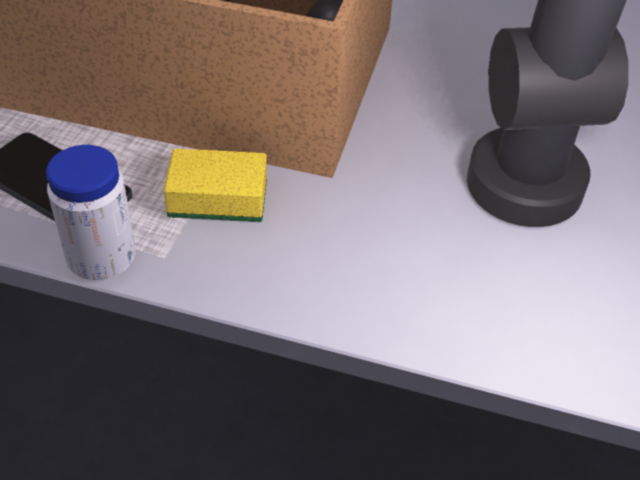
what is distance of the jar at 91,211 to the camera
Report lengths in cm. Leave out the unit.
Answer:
71.1
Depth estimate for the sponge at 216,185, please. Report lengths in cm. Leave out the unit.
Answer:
81.0
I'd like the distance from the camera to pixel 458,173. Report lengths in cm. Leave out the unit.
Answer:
88.5
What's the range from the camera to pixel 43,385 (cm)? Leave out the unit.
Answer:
166.7
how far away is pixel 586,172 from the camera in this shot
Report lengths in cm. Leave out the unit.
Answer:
84.1
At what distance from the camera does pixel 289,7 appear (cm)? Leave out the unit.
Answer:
104.8
